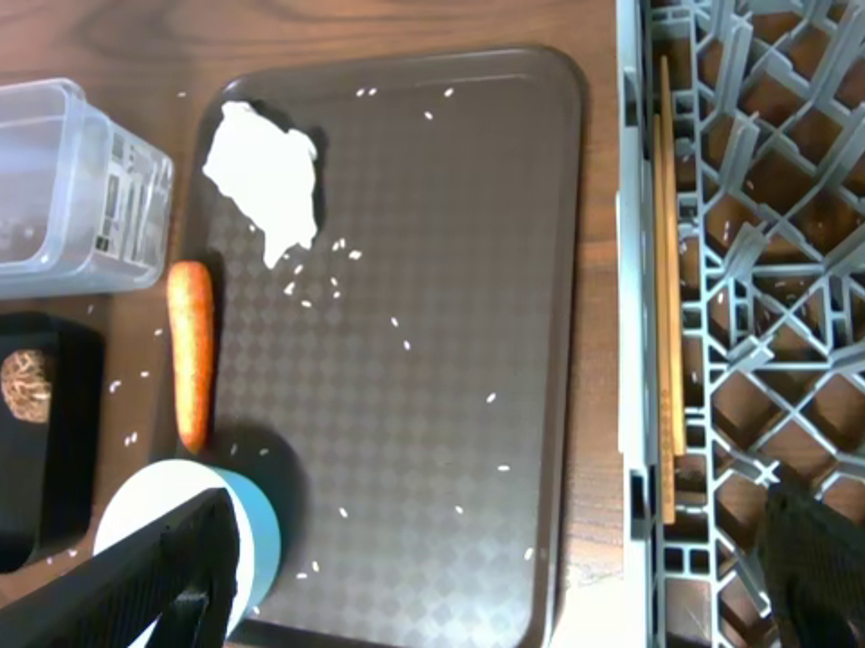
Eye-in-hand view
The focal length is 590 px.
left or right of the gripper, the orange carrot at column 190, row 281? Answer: Left, as far as I can tell.
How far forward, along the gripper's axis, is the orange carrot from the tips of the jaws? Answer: Around 0.317 meters to go.
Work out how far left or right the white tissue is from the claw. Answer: Maybe 0.186 meters left.
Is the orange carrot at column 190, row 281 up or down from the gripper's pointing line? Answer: The gripper should go down.
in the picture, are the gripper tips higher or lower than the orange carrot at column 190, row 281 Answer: The gripper tips are lower in the picture.
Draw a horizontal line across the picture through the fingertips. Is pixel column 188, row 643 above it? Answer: No.
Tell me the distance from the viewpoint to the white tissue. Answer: Depth: 0.437 meters.
